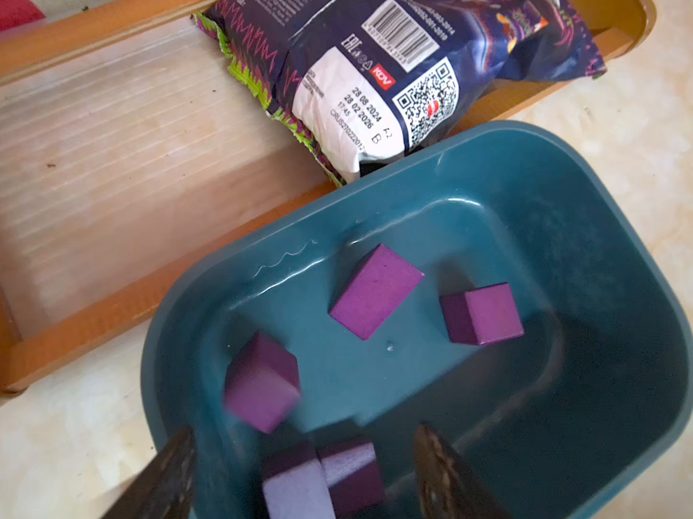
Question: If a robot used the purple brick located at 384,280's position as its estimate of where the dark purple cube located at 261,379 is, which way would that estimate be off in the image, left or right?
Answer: Right

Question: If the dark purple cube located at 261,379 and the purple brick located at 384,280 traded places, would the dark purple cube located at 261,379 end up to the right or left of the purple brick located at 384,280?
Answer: Right

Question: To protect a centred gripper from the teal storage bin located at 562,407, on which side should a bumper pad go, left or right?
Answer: Right

